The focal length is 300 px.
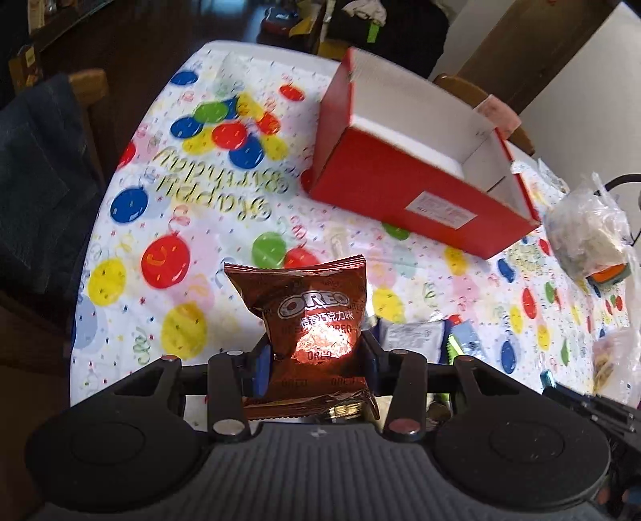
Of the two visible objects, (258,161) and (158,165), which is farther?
(258,161)

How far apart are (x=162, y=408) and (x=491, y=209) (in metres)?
0.342

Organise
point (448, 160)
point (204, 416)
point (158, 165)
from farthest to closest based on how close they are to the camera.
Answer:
point (448, 160), point (158, 165), point (204, 416)

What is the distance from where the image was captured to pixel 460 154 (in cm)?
47.0

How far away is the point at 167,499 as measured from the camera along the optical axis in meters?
0.035

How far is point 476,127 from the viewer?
415 mm

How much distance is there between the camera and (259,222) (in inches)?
11.41

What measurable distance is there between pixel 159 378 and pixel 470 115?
52.0cm

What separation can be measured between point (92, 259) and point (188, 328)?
4.44 inches

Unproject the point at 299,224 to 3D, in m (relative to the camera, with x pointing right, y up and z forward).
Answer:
(-0.018, 0.044, 0.306)

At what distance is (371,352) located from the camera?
122 mm

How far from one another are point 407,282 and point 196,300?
219 mm

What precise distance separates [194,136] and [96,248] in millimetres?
173

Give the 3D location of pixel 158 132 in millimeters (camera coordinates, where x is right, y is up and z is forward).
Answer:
(-188, 160, 295)

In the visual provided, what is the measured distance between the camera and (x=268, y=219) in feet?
0.969

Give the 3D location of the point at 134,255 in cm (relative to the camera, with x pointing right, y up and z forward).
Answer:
(-16.3, 1.1, 23.2)

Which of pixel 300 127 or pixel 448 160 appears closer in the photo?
pixel 300 127

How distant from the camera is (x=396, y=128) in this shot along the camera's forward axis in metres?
0.448

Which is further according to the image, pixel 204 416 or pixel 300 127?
pixel 300 127

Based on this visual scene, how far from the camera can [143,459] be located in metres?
0.043

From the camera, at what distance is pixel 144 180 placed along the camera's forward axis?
0.264 m

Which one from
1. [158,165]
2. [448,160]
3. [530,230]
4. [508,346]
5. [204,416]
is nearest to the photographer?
[204,416]

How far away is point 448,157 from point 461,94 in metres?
0.513
